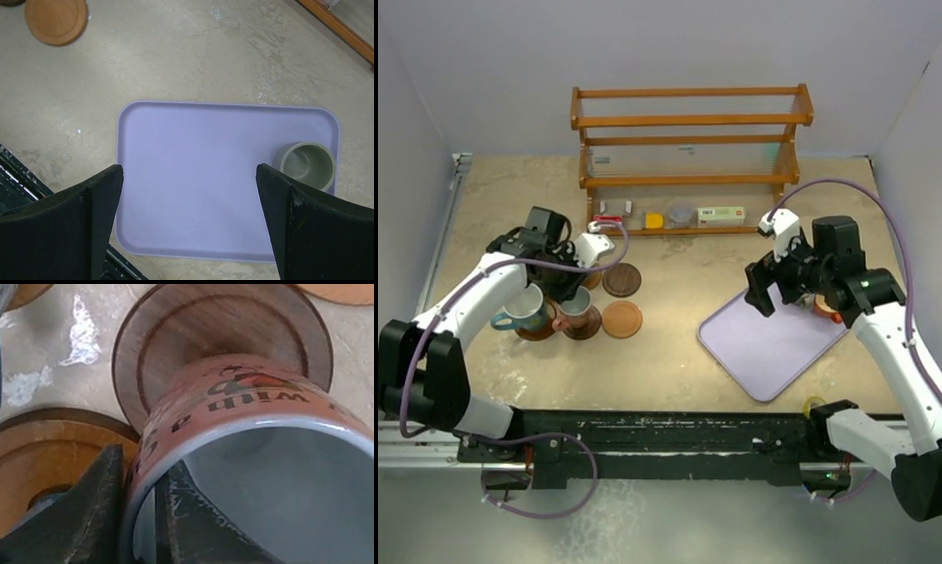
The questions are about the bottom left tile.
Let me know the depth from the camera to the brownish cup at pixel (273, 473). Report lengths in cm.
Somewhere near 18.3cm.

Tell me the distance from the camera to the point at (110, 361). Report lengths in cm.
The camera is 22.0cm from the point at (110, 361).

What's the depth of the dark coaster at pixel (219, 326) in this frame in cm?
Looks like 20.7cm.

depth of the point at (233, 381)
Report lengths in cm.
Around 13.6cm.

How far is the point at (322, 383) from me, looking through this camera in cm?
Its depth is about 21.9cm.

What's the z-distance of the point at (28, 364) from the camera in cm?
Roughly 22.1cm from the viewpoint.

